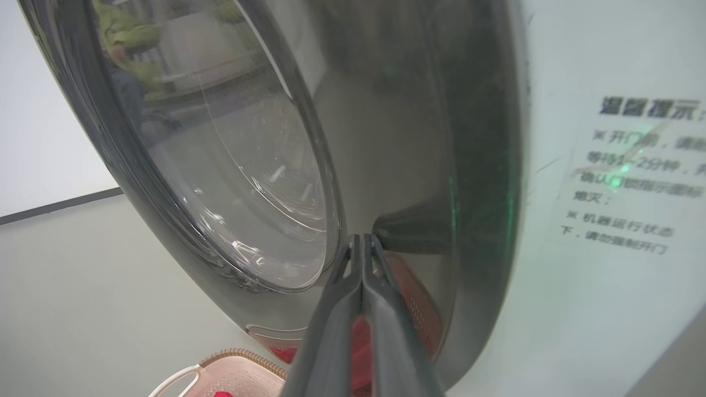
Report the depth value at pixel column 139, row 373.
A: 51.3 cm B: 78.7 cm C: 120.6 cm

A

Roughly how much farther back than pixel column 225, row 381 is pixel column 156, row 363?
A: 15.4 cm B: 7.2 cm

A

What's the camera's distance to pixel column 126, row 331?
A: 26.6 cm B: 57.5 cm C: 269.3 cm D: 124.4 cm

B

